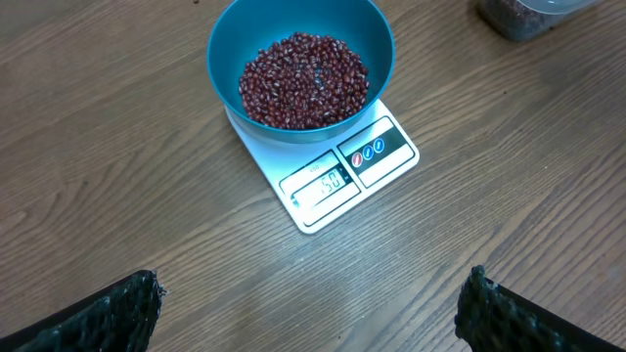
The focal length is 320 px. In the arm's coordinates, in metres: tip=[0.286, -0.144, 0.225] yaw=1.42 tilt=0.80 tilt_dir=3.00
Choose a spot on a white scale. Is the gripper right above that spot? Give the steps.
White scale: pixel (325, 174)
Going straight down, the gripper lands at: (315, 290)
Offset right in the image ≈ 0.009 m
Offset up in the image ≈ 0.114 m
Image right, in the arm's axes = (cos(yaw), sin(yaw)) = (cos(1.42), sin(1.42)) = (0.150, 0.989)
Image up, in the arm's axes = (-sin(yaw), cos(yaw)) = (-0.989, 0.150)
Move = offset right × image right + offset up × image up = 0.009 × (0.150, 0.989) + 0.114 × (-0.989, 0.150) = (-0.111, 0.026) m
Goal = tip + move = (0.286, -0.144) + (-0.111, 0.026) = (0.175, -0.118) m
Length of the move = √((-0.111)² + 0.026²) = 0.114 m
Lined up (within 0.02 m)? 0.114 ≥ 0.02, so no
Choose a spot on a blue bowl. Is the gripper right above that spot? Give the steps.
Blue bowl: pixel (257, 22)
Going straight down, the gripper lands at: (315, 290)
Offset right in the image ≈ -0.061 m
Offset up in the image ≈ 0.262 m
Image right, in the arm's axes = (cos(yaw), sin(yaw)) = (cos(1.42), sin(1.42)) = (0.150, 0.989)
Image up, in the arm's axes = (-sin(yaw), cos(yaw)) = (-0.989, 0.150)
Move = offset right × image right + offset up × image up = -0.061 × (0.150, 0.989) + 0.262 × (-0.989, 0.150) = (-0.268, -0.021) m
Goal = tip + move = (0.286, -0.144) + (-0.268, -0.021) = (0.018, -0.165) m
Length of the move = √((-0.268)² + (-0.021)²) = 0.269 m
Lined up (within 0.02 m)? 0.269 ≥ 0.02, so no
